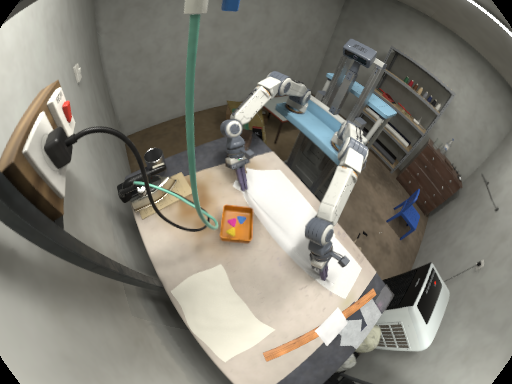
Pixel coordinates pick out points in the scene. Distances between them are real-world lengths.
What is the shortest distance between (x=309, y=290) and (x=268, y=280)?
156mm

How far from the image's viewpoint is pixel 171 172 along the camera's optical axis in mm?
743

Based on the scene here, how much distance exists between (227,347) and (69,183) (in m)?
0.646

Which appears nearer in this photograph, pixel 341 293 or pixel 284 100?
pixel 341 293

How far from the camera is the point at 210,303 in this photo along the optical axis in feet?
1.619

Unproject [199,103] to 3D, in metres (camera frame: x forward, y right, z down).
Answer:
(2.252, -0.782, -1.225)

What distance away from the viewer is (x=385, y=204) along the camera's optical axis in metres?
2.004

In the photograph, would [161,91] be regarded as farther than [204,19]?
Yes

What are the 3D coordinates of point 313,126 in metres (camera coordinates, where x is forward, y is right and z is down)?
(0.938, 0.319, -0.363)

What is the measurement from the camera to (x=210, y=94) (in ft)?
7.351

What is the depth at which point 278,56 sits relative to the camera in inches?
90.23

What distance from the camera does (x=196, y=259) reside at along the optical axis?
0.567 metres

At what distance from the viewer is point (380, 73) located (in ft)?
2.066

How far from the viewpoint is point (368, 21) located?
1.663 meters

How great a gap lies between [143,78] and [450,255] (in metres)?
3.729

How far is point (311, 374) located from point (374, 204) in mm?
2092

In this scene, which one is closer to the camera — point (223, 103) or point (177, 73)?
point (177, 73)

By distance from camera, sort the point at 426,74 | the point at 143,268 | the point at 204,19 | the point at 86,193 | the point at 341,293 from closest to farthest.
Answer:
the point at 86,193, the point at 341,293, the point at 143,268, the point at 204,19, the point at 426,74

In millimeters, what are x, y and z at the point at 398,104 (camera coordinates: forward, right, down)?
(2113, 2329, -1430)

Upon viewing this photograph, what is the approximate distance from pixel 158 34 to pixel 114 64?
0.540 m

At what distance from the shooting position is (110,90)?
130.7 centimetres

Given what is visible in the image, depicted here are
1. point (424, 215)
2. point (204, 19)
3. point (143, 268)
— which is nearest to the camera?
point (143, 268)

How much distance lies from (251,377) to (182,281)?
39.9 cm
